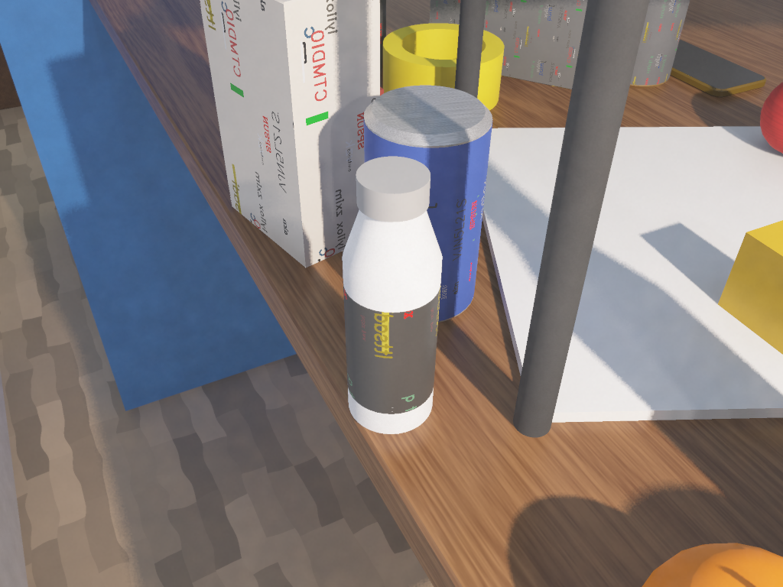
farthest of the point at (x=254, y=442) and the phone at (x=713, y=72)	The point at (x=254, y=442).
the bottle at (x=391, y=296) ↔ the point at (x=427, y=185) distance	4.9 centimeters.
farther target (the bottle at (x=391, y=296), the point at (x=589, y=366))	The point at (x=589, y=366).
